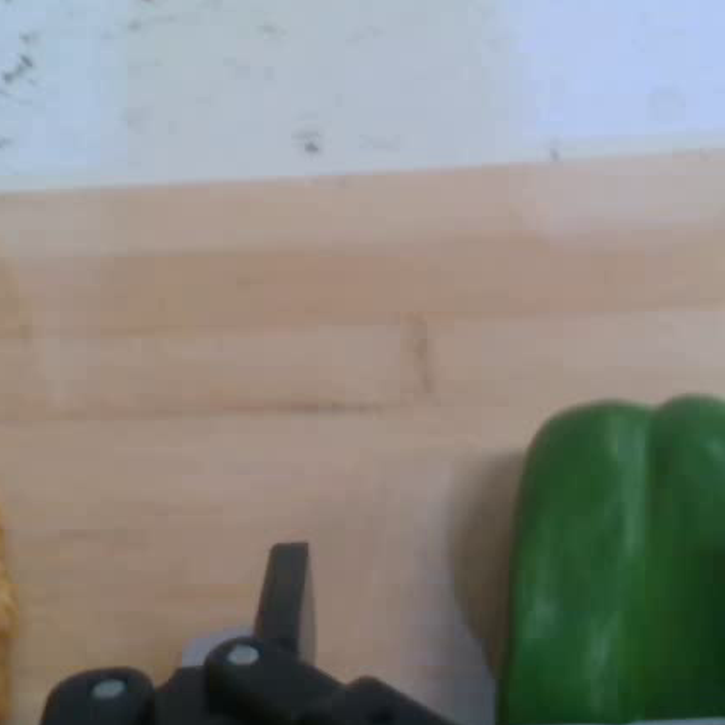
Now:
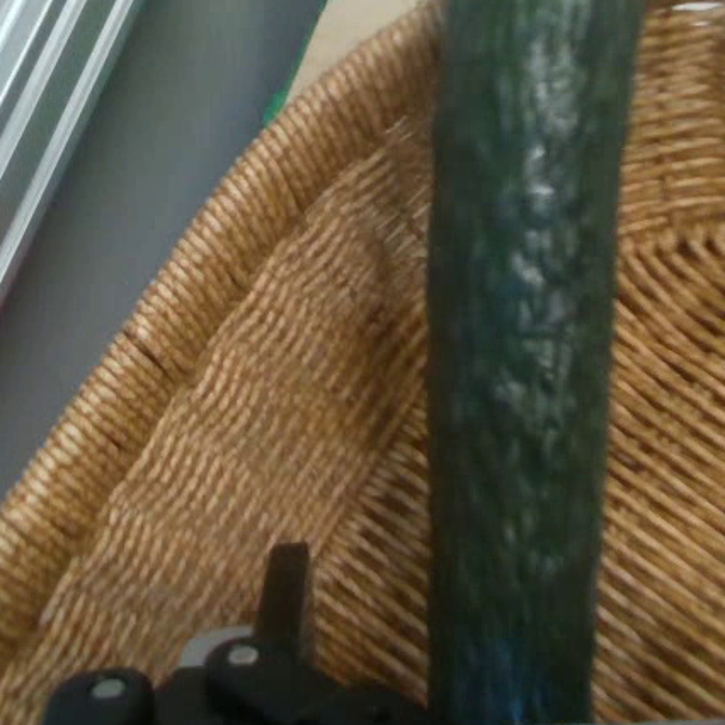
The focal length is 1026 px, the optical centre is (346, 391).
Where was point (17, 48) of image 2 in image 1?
out of view
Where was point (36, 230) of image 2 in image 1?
out of view
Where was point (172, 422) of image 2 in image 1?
out of view
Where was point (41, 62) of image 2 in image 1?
out of view
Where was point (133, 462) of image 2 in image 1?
out of view
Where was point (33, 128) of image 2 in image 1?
out of view
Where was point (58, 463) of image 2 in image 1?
out of view
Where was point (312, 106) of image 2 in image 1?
out of view
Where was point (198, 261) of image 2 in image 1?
out of view
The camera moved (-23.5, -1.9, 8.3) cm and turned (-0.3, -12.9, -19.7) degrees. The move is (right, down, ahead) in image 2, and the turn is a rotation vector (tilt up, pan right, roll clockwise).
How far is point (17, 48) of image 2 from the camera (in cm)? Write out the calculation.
In image 1: out of view, so can't triangulate
Depth ~ 36.1 cm
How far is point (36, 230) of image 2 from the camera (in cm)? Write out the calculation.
In image 1: out of view, so can't triangulate
Depth ~ 39.0 cm
